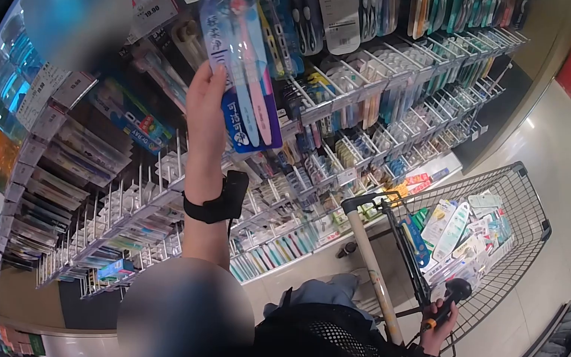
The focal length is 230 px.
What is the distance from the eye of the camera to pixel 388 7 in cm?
35.4

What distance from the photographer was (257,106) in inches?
9.76

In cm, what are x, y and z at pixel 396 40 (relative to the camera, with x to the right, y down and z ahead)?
(29.2, -37.7, 48.1)

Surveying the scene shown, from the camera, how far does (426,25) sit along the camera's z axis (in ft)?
1.217

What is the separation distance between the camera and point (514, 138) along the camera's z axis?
4.454 ft

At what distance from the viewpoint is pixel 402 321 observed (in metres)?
1.118

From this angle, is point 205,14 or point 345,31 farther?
point 345,31

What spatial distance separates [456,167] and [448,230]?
0.928m

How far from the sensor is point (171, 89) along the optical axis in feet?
1.026

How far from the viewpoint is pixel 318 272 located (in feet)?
4.305

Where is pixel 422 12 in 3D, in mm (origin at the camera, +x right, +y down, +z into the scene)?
(292, -369, 334)

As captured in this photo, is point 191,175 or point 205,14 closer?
point 205,14

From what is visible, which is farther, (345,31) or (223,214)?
(345,31)

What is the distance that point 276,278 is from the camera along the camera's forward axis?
1.379 meters

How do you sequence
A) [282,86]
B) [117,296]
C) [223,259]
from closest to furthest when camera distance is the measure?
1. [223,259]
2. [282,86]
3. [117,296]

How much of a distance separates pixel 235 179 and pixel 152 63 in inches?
8.65

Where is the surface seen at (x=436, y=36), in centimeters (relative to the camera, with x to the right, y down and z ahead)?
(43.3, -42.2, 46.4)

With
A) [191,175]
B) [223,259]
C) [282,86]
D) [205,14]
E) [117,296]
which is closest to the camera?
[205,14]

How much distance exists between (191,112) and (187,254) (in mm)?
214

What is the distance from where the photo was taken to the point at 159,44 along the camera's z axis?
0.791 ft

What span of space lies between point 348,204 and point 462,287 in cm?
34.5

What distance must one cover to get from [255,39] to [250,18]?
0.025 metres

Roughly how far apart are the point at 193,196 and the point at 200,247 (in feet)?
0.275
